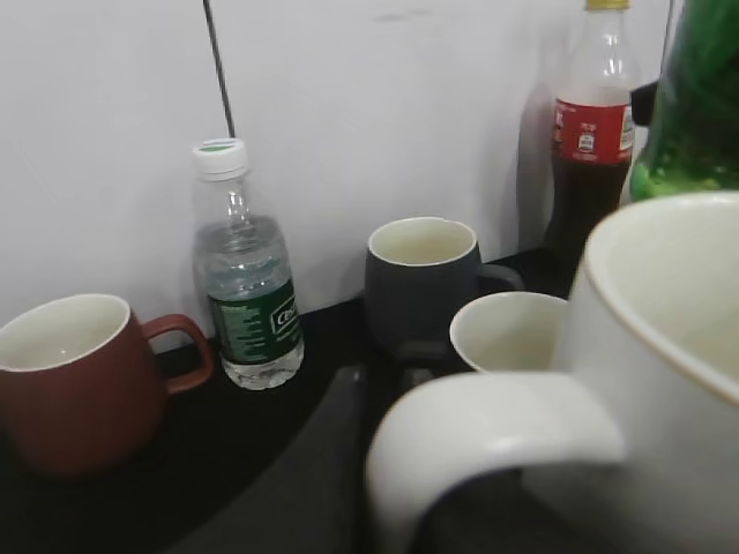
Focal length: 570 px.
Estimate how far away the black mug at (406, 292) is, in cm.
41.4
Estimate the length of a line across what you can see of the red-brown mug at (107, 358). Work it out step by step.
True span ≈ 10.4 cm
Edge pixels: (107, 294), (107, 468)
Span in pixels = 468 - 294 = 174 px
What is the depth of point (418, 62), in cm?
43.4
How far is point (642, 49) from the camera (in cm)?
50.6
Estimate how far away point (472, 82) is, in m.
0.46
